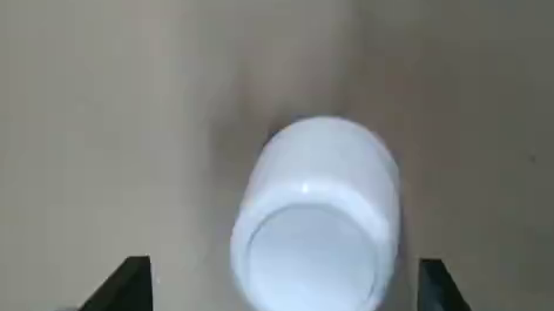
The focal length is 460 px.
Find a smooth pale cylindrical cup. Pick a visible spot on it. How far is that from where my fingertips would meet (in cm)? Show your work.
Where the fingertips would meet: pixel (287, 266), depth: about 15.6 cm
Smooth pale cylindrical cup: pixel (318, 221), depth: about 14.6 cm
Ahead = object depth - fingertip depth = 14.6 - 15.6 = -1.0 cm
Right of the fingertips: about 1.0 cm
Down from the fingertips: about -1.8 cm
Total distance = sqrt(ahead^2 + right^2 + down^2) = sqrt((-1.0)^2 + 1.0^2 + (-1.8)^2) = 2.3 cm
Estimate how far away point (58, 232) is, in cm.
24.8
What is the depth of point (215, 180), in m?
0.236
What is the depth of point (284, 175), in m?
0.158
